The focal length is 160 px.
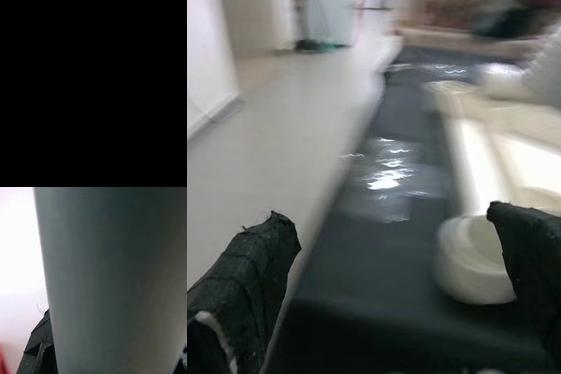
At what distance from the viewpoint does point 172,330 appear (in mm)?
54

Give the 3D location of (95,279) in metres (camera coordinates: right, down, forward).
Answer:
(0.000, 0.000, 0.046)

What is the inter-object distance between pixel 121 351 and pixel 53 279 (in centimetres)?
3.4

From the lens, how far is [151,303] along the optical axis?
4.7 cm

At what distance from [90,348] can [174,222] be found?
0.048 metres

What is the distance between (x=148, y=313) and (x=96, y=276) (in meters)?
0.020

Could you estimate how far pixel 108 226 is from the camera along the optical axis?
4.1 centimetres

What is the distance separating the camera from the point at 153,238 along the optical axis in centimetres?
4.1

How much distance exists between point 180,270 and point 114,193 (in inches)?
1.09

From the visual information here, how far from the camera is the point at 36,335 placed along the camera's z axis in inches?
2.76

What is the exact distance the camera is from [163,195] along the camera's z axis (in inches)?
1.50

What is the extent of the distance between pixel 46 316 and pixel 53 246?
47 millimetres

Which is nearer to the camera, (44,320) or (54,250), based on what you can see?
(54,250)

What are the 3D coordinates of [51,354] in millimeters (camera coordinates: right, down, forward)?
(-17, 30, 64)

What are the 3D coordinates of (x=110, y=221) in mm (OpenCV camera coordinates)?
(4, -15, 40)

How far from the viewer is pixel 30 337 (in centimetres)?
7.0

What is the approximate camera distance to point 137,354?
57 millimetres

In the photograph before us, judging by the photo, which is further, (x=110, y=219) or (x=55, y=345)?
(x=55, y=345)

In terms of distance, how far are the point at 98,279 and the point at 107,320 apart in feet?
0.047

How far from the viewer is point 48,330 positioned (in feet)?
0.230

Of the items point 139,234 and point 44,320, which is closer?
point 139,234
